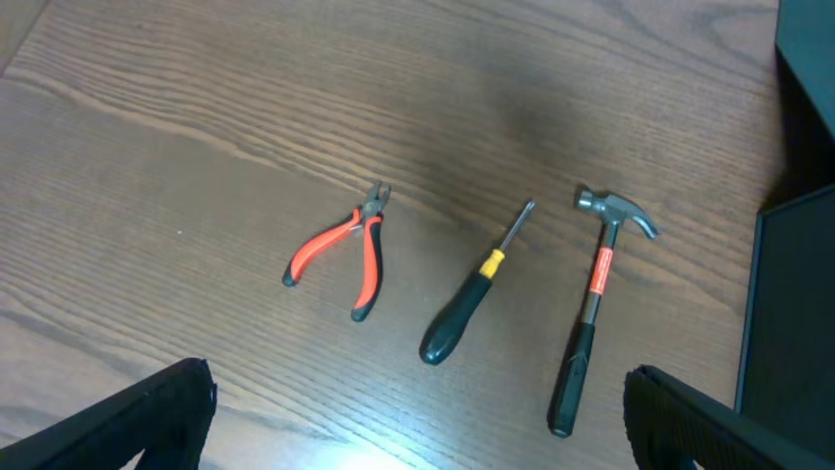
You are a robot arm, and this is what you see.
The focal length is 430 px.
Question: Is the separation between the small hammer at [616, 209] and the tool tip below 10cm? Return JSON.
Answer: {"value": false}

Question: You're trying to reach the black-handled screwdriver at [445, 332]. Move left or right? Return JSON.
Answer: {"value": "right"}

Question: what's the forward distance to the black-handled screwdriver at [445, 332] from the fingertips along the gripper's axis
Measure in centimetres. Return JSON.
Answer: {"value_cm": 17.9}

